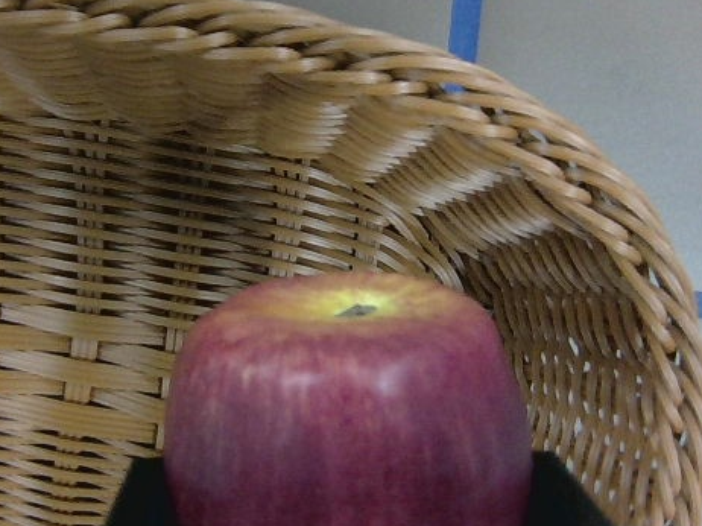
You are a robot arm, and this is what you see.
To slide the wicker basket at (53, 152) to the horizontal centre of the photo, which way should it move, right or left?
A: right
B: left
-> A
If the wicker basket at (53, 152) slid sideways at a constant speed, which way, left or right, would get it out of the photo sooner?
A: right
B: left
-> B
